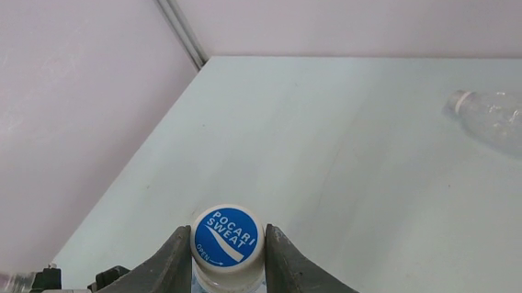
What's the distance to the blue label at (226, 234) from the camera position?
=> 0.133 meters
